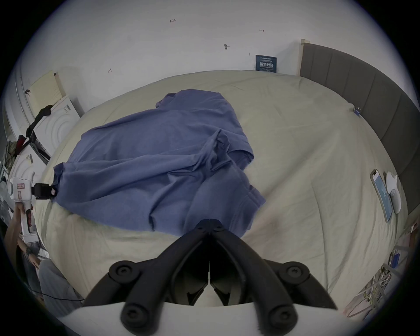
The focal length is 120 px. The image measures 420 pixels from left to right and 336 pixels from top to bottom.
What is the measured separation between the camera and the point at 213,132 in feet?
0.725

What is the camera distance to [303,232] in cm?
11.6

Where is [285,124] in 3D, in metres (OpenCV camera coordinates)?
(0.168, -0.098, 0.233)

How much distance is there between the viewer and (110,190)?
7.21 inches

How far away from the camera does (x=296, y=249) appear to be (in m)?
0.107

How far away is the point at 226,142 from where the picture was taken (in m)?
0.192

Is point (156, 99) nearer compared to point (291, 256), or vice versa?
point (291, 256)

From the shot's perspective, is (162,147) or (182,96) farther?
(182,96)

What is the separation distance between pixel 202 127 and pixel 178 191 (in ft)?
0.427

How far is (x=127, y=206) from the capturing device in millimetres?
163

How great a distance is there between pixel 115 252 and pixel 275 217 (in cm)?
23.4

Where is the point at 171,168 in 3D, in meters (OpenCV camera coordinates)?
(-0.061, 0.000, 0.188)

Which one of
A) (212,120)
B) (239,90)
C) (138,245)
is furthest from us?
(239,90)

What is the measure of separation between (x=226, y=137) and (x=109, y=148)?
0.938 feet

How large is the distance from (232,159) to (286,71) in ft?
3.595

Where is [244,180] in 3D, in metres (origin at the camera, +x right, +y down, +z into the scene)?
(0.046, 0.016, 0.161)

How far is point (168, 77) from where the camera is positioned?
73.5cm

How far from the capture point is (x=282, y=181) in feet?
0.529

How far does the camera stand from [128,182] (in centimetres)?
18.7

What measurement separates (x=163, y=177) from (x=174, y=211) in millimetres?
62

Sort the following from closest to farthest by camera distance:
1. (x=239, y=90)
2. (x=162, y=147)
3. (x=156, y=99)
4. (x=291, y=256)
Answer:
1. (x=291, y=256)
2. (x=162, y=147)
3. (x=239, y=90)
4. (x=156, y=99)

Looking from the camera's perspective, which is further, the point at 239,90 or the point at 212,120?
the point at 239,90

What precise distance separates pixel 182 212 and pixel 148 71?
108.4cm
